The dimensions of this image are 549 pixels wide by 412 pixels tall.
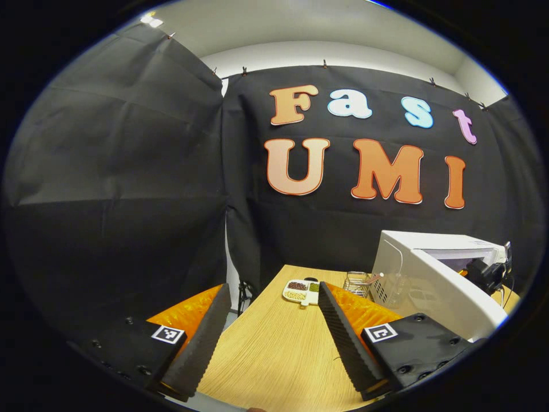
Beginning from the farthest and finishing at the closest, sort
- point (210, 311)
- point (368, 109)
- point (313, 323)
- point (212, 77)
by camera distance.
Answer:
point (212, 77) > point (368, 109) > point (313, 323) > point (210, 311)

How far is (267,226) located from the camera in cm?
98.5

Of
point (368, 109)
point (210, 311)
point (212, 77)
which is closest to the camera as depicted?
point (210, 311)

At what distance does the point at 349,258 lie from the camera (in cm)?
81.3

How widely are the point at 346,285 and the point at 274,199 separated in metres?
0.59

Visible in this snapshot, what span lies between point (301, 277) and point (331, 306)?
65.0 cm

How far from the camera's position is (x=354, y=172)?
78.4 centimetres

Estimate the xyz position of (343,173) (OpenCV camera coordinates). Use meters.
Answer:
(0.326, -0.176, 0.803)

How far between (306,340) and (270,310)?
0.517 ft

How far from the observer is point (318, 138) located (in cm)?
83.9

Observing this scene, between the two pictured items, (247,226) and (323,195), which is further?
(247,226)

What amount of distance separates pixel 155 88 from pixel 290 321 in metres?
1.04

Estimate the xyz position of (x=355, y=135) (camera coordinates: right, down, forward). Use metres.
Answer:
(0.404, -0.397, 0.780)

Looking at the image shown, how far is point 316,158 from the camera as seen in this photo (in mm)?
846

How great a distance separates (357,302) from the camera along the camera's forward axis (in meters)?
0.10

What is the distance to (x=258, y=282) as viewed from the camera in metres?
1.08

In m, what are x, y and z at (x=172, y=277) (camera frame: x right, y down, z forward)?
(-0.411, 0.328, 0.603)

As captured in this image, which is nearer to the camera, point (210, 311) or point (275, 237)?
point (210, 311)

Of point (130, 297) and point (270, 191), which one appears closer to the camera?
point (130, 297)

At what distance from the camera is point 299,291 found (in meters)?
0.55

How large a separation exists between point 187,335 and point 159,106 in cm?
81.7

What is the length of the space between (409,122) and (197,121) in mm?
1106

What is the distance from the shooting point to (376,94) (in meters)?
0.73
